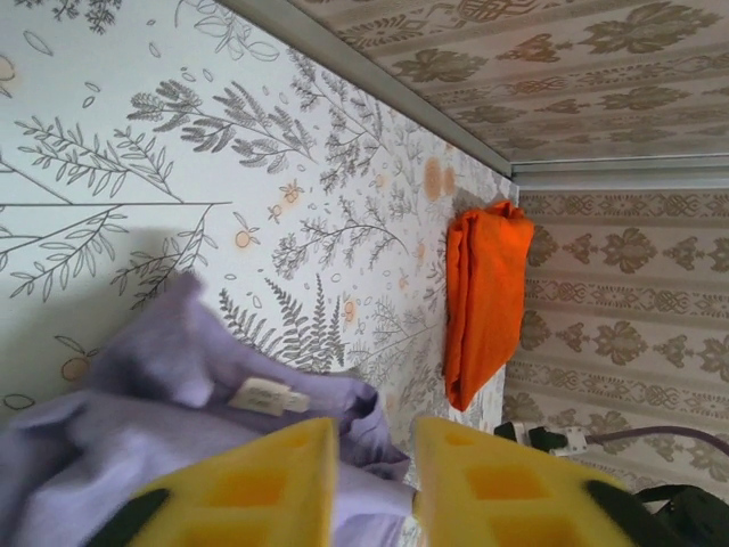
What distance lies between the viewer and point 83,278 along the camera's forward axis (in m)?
0.152

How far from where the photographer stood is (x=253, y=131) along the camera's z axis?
21.4cm

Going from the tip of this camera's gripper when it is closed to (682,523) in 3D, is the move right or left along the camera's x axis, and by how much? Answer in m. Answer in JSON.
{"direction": "right", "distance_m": 0.201}

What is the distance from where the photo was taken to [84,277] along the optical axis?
15.2 cm

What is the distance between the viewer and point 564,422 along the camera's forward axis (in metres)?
0.711

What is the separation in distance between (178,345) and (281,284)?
0.075m

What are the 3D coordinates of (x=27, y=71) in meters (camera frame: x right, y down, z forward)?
(-0.104, -0.062, 0.134)

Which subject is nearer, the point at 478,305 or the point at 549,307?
the point at 478,305

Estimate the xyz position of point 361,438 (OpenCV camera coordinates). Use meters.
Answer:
(-0.005, 0.114, 0.308)

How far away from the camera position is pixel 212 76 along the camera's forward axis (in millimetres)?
190

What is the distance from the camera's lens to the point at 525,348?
2.439 feet

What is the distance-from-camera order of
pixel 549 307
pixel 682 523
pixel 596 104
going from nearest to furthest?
1. pixel 682 523
2. pixel 596 104
3. pixel 549 307

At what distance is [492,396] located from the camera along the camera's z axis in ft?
2.134

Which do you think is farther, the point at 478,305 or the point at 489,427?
the point at 489,427

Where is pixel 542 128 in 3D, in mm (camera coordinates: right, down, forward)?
(198, -165, 500)

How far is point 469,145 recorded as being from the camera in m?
0.515

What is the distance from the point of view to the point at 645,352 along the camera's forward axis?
651 mm

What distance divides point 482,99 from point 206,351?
342 mm

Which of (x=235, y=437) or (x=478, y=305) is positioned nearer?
(x=235, y=437)

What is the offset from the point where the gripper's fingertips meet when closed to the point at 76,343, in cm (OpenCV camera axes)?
(-10.3, -1.0, 5.8)

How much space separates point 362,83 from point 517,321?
459mm

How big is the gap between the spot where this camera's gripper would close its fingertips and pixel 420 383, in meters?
0.335

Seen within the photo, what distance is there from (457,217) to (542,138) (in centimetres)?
18.6

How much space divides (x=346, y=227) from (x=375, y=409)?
0.129m

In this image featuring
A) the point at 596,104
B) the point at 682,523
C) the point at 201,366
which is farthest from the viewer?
the point at 596,104

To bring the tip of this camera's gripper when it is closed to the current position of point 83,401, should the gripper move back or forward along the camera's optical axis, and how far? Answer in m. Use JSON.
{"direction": "forward", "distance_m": 0.052}
